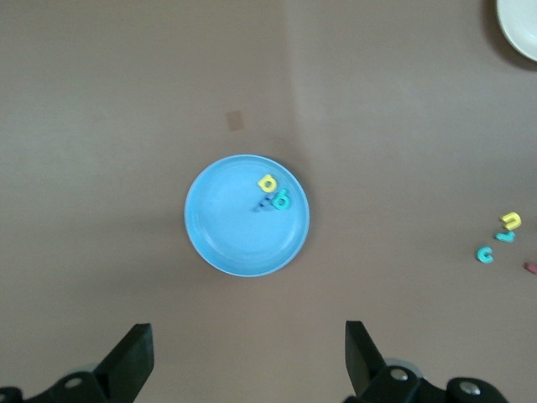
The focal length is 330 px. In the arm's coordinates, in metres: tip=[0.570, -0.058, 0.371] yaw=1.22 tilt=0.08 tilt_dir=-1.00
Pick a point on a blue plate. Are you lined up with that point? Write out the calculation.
Blue plate: pixel (248, 238)
Where the gripper would land: (276, 208)
Error right in the picture ~ -0.047 m
Error up in the picture ~ -0.051 m
Picture right, in the arm's axes = (cos(yaw), sin(yaw)) = (cos(1.22), sin(1.22)) = (0.344, 0.939)
Picture up, in the arm's axes = (-sin(yaw), cos(yaw)) = (-0.939, 0.344)
Move = error right * picture right + error up * picture up = -0.047 * (0.344, 0.939) + (-0.051) * (-0.939, 0.344) = (0.032, -0.062) m
Goal = tip + move = (0.570, -0.058) + (0.032, -0.062) = (0.602, -0.120) m
Length of the move = sqrt(0.032**2 + (-0.062)**2) = 0.070 m
Lined up (within 0.02 m)? 0.070 >= 0.02, so no
